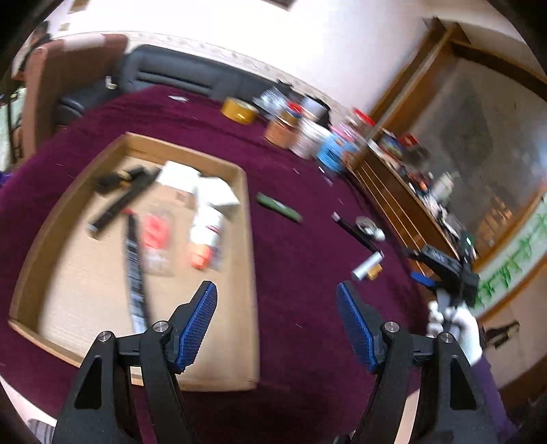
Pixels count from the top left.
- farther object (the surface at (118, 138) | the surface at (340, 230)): the surface at (340, 230)
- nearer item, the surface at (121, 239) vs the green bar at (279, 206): the surface at (121, 239)
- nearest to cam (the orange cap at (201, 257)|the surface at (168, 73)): the orange cap at (201, 257)
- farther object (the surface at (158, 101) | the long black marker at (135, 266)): the surface at (158, 101)
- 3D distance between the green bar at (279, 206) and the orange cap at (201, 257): 0.18 m
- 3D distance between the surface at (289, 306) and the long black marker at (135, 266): 0.17 m
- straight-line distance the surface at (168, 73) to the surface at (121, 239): 1.51 m
